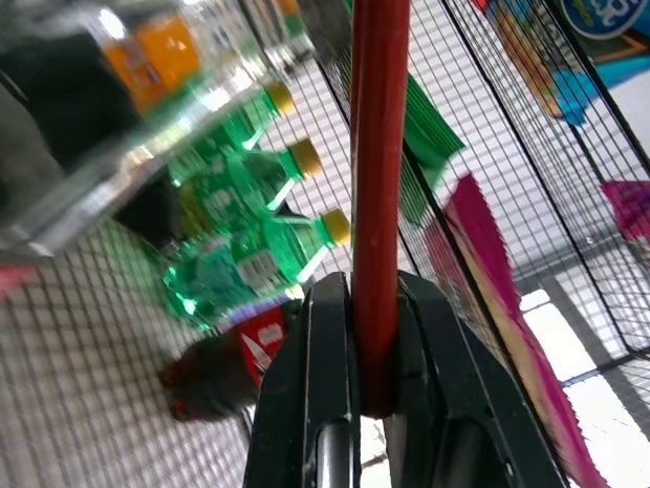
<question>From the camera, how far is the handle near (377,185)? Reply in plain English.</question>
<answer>The handle near (377,185) sits 6.8 centimetres from the camera.</answer>
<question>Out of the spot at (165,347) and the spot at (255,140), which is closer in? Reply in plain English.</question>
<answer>Measured from the camera, the closer of the spot at (165,347) and the spot at (255,140) is the spot at (165,347).</answer>
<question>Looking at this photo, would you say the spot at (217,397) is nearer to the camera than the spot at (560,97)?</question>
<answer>yes</answer>
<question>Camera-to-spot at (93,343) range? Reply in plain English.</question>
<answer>The distance between the camera and the spot at (93,343) comes out to 23.7 centimetres.</answer>
